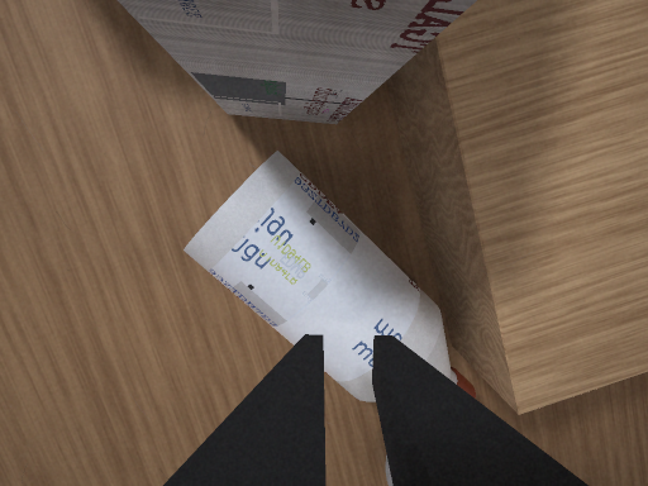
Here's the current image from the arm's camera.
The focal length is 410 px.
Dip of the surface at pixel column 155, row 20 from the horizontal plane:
90°
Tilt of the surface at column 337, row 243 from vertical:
50°
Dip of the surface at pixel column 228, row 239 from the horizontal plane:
16°
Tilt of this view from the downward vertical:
11°
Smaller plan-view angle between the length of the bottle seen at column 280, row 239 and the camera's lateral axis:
44°
